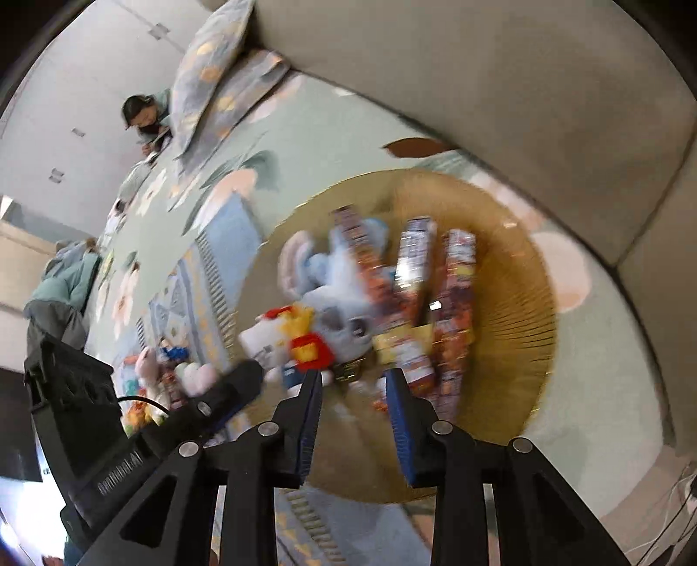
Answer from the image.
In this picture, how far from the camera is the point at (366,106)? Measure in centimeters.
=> The point at (366,106) sits about 33.5 cm away.
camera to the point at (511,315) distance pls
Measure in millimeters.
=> The point at (511,315) sits about 185 mm away.
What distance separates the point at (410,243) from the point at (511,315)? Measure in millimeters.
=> They're about 106 mm apart.
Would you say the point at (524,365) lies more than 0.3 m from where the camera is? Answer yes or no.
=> no
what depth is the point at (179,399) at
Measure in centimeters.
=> Close to 31.9 cm.
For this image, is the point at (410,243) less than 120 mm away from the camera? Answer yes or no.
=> no
